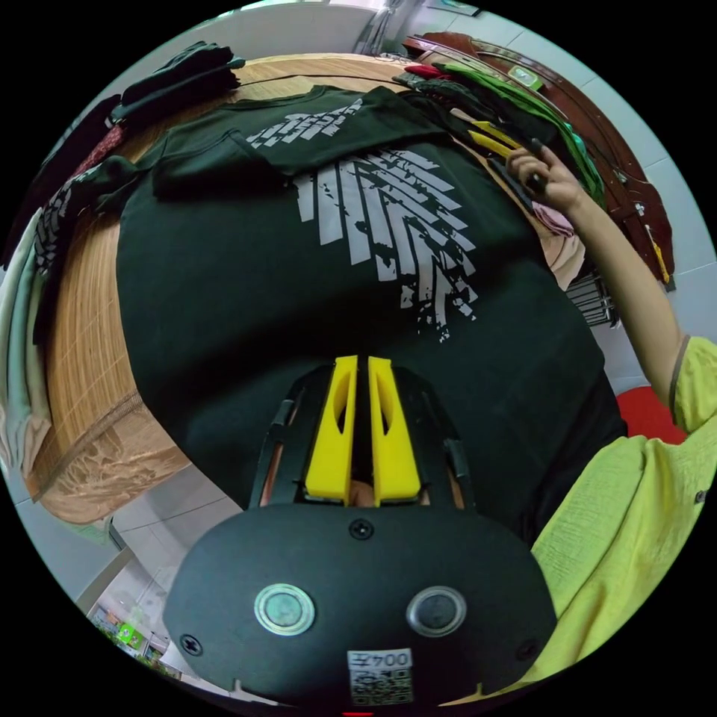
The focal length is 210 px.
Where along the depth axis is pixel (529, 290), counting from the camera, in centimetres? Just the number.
24.3
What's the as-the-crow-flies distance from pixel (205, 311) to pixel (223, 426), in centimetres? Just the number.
10.0
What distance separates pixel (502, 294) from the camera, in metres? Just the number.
0.231
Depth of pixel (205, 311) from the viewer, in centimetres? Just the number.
14.8
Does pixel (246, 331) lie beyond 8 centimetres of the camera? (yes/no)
Yes
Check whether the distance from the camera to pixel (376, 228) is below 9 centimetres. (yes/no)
No
